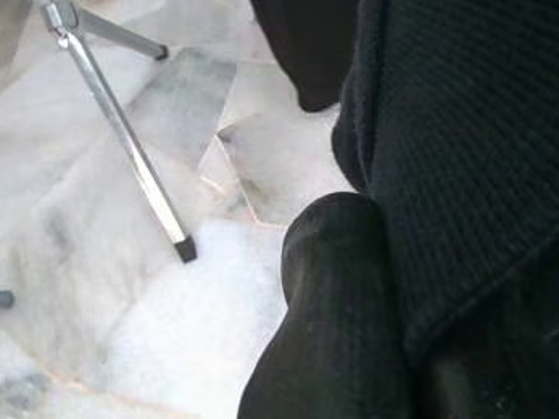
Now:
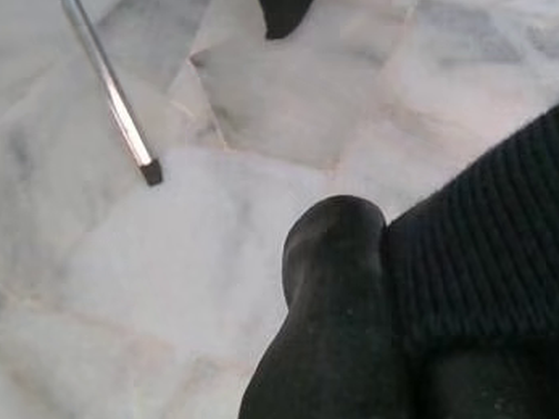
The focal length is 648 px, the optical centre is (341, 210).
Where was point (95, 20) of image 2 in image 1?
[125, 102]
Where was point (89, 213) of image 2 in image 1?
[127, 292]
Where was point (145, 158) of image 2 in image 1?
[179, 235]
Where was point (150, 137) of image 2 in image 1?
[182, 214]
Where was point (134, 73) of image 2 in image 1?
[165, 151]
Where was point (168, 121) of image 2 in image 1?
[199, 197]
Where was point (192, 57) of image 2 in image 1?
[219, 133]
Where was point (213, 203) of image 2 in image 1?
[247, 277]
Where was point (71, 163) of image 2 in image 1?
[108, 243]
